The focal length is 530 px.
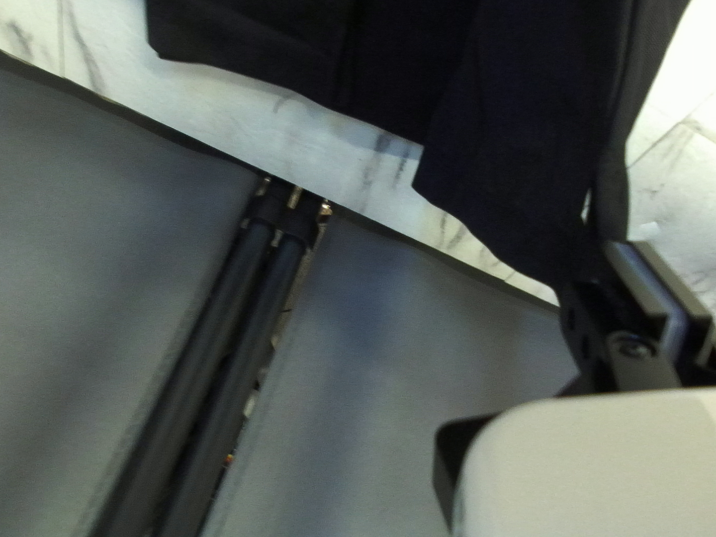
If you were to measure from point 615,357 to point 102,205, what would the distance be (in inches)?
11.89

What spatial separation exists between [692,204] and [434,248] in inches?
6.17

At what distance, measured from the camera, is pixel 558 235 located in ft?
0.537

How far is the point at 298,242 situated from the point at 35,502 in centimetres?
19.6

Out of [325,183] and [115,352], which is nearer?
[115,352]

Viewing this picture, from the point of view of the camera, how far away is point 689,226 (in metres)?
0.309

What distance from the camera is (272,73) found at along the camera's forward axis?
0.284m

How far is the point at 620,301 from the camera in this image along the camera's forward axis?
0.125m

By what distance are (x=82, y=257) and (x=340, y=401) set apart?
16.4cm

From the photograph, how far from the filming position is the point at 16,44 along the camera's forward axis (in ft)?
1.069

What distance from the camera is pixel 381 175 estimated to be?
336mm

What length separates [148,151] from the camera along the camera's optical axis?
1.152 ft

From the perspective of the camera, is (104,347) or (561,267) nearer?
(561,267)

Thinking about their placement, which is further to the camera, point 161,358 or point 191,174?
point 191,174

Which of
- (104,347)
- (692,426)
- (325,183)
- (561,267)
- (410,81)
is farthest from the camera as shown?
(325,183)

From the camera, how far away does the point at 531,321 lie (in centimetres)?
39.6

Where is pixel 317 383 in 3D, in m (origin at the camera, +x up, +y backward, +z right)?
(-0.069, -0.327, -0.024)

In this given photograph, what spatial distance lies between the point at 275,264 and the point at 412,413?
0.127 m

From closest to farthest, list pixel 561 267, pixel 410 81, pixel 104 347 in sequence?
1. pixel 561 267
2. pixel 410 81
3. pixel 104 347

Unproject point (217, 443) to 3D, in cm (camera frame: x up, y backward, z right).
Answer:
(-9.0, -28.5, -7.2)

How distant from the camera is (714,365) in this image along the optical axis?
10.7 centimetres

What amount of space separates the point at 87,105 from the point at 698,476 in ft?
1.223

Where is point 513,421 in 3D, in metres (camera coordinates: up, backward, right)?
(-0.022, -0.078, 0.023)
